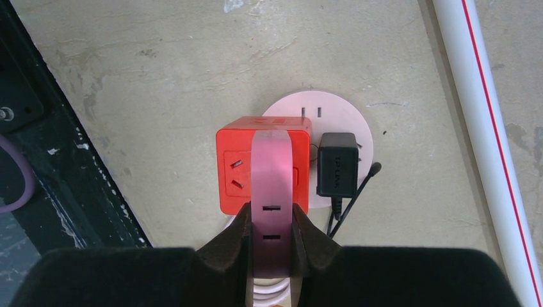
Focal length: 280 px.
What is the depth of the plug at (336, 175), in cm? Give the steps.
Real span ≈ 2.6 cm
Edges: (317, 175), (357, 177)
Apparent span = sqrt((357 - 317)^2 + (177 - 175)^2) = 40 px
Depth = focal length * real span / apparent span = 280 * 2.6 / 40 = 18.2 cm
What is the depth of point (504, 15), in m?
0.227
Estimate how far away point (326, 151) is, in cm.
18.4
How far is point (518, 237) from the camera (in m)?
0.249
